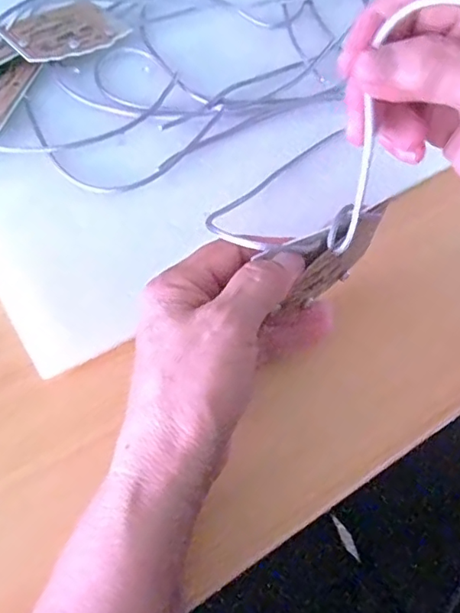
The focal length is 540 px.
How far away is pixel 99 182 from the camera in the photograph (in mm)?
341

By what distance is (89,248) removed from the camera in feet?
1.032

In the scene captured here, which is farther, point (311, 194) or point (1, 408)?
point (311, 194)

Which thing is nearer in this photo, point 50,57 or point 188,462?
point 188,462

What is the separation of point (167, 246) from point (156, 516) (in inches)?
6.51

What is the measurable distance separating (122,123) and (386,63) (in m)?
0.213

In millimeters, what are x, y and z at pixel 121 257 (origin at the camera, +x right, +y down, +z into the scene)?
(-64, -29, 314)

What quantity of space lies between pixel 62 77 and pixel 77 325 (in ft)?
0.657

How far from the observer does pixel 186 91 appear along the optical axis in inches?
14.88

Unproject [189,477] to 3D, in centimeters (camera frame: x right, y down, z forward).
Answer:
(-1.5, 6.5, 20.5)

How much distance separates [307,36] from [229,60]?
6.8cm

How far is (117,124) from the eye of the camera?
0.366m

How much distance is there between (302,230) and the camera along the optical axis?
1.111 feet

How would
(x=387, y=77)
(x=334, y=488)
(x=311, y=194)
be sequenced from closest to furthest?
(x=387, y=77)
(x=334, y=488)
(x=311, y=194)

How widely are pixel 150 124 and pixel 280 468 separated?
240mm

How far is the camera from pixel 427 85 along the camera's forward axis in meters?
0.202

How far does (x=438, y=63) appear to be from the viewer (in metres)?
0.195

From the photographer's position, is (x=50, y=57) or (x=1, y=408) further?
(x=50, y=57)

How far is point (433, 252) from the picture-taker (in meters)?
0.335

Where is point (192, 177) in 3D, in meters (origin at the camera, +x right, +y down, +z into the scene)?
(-0.025, -0.084, 0.348)

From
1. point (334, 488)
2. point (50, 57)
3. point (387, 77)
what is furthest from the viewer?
point (50, 57)

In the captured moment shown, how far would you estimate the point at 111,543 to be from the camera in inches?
7.65

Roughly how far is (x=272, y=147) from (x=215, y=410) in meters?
0.210
